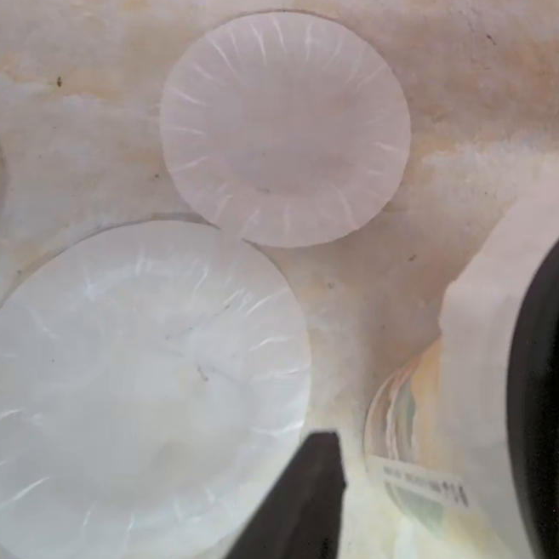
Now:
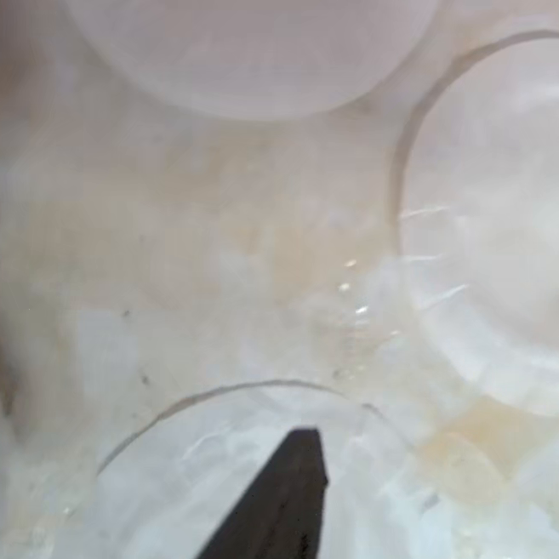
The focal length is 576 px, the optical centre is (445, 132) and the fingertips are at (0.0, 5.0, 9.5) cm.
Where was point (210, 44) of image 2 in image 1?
out of view
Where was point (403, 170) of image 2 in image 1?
out of view
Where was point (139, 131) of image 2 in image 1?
out of view
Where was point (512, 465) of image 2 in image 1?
out of view
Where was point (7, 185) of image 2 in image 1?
out of view
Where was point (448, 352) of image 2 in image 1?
[24, 555]
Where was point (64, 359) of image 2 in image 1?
out of view
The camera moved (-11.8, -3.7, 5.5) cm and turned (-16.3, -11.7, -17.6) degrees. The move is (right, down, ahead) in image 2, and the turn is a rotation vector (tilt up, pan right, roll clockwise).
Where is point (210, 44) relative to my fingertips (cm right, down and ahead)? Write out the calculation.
In image 1: out of view, so can't triangulate
Depth by eye ~ 17.3 cm
Right of the camera = (x - centre x) * depth / focal length = (210 - 445) * 17.3 / 576 = -7.1 cm
Down from the camera = (y - centre y) * depth / focal length = (44 - 132) * 17.3 / 576 = -2.6 cm
From the fingertips = (right, down, depth) - fingertips = (-7.1, -2.6, 17.3) - (0.0, 5.0, 9.5) = (-7.1, -7.6, 7.8) cm
If I closed now, would that point be between the fingertips? no
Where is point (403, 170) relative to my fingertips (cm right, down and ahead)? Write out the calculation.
In image 1: out of view, so can't triangulate
Depth by eye ~ 18.8 cm
Right of the camera = (x - centre x) * depth / focal length = (403 - 445) * 18.8 / 576 = -1.4 cm
Down from the camera = (y - centre y) * depth / focal length = (170 - 132) * 18.8 / 576 = 1.2 cm
From the fingertips = (right, down, depth) - fingertips = (-1.4, 1.2, 18.8) - (0.0, 5.0, 9.5) = (-1.4, -3.8, 9.3) cm
If I closed now, would that point be between the fingertips? no
